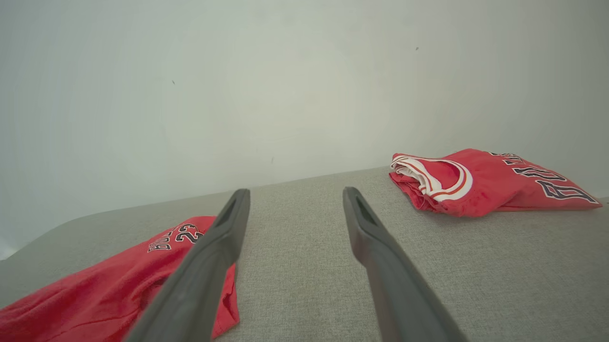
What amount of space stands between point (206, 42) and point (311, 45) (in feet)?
0.77

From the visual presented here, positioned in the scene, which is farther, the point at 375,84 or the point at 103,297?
the point at 375,84

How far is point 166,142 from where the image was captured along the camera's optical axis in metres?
0.62

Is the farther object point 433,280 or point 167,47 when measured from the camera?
point 167,47

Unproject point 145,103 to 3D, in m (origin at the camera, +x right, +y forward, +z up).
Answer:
(-0.405, 0.576, 0.215)

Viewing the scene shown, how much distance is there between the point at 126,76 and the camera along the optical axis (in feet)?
1.81

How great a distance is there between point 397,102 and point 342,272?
45.3cm

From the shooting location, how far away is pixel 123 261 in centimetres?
24.7

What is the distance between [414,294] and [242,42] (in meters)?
0.59

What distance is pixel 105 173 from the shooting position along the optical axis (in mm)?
671

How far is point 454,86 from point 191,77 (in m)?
0.61

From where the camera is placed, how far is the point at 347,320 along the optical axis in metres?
0.20

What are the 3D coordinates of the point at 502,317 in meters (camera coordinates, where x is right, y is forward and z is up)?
(0.155, 0.176, -0.102)

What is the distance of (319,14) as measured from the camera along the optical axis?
0.48m

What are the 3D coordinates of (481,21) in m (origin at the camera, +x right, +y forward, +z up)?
(0.363, 0.460, 0.346)

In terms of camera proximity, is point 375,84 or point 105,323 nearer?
point 105,323

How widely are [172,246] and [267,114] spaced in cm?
40.2

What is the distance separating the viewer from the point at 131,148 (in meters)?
0.63

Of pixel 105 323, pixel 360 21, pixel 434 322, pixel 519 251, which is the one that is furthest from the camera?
pixel 360 21

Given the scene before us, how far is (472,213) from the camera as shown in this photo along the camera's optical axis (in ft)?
0.85

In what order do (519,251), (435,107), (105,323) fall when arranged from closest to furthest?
(105,323)
(519,251)
(435,107)

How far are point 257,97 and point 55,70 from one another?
0.53 metres

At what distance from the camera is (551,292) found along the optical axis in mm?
183
